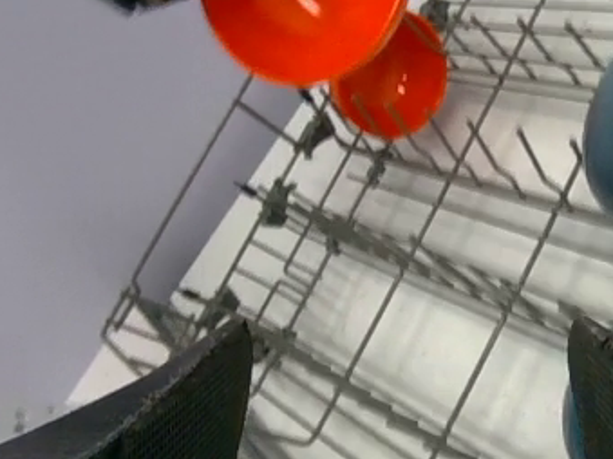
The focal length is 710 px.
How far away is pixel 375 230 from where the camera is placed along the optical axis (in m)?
0.656

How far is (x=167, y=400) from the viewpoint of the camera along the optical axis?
10.3cm

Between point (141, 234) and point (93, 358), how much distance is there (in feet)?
0.551

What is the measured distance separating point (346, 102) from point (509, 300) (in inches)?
8.57

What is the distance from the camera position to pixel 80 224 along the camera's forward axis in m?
0.816

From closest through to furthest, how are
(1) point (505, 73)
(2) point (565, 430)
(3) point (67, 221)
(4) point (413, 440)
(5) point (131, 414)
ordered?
(5) point (131, 414), (2) point (565, 430), (4) point (413, 440), (1) point (505, 73), (3) point (67, 221)

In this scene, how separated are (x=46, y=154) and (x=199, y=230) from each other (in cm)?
19.5

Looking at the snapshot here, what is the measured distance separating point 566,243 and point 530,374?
3.98 inches

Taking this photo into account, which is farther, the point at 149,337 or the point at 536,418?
the point at 149,337

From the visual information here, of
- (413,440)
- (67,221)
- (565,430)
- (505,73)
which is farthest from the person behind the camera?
(67,221)

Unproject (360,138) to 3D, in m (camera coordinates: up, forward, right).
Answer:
(0.089, 0.699, 0.054)

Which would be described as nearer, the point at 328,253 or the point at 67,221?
the point at 328,253

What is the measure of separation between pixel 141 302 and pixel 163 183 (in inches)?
5.66

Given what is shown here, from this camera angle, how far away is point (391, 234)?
0.643m

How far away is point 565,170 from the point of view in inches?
21.08

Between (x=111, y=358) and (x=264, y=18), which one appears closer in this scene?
(x=264, y=18)

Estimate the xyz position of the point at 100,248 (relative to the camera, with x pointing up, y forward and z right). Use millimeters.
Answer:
(-21, 839, -226)

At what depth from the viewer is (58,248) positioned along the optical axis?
2.678 feet

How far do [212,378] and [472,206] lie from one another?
1.618ft

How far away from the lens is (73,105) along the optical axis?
76.1cm

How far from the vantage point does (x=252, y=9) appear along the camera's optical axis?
0.359 metres

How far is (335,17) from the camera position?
0.360 metres

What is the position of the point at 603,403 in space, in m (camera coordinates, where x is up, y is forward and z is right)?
(-0.030, 0.114, 0.050)
